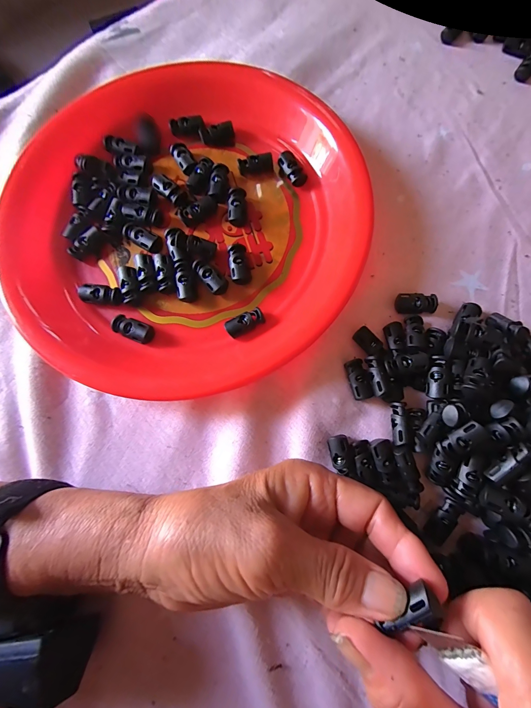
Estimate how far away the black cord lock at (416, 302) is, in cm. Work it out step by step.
Endpoints: (393, 304), (438, 303)
Physical size ≈ 3.2 cm
Apparent size = √((438 - 393)² + (304 - 303)²) = 45 px
Focal length ≈ 300 px
Depth = focal length · physical size / apparent size = 300 · 3.2 / 45 = 21.3 cm
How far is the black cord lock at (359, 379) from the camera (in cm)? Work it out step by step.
Endpoints: (353, 358), (366, 400)
Physical size ≈ 2.9 cm
Apparent size = √((366 - 353)² + (400 - 358)²) = 44 px
Depth = focal length · physical size / apparent size = 300 · 2.9 / 44 = 19.8 cm
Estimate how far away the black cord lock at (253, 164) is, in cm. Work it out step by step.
Endpoints: (238, 167), (273, 162)
Physical size ≈ 2.8 cm
Apparent size = √((273 - 238)² + (167 - 162)²) = 35 px
Depth = focal length · physical size / apparent size = 300 · 2.8 / 35 = 24.0 cm
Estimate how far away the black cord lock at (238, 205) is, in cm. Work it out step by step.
Endpoints: (236, 187), (238, 227)
Physical size ≈ 3.0 cm
Apparent size = √((238 - 236)² + (227 - 187)²) = 40 px
Depth = focal length · physical size / apparent size = 300 · 3.0 / 40 = 22.5 cm
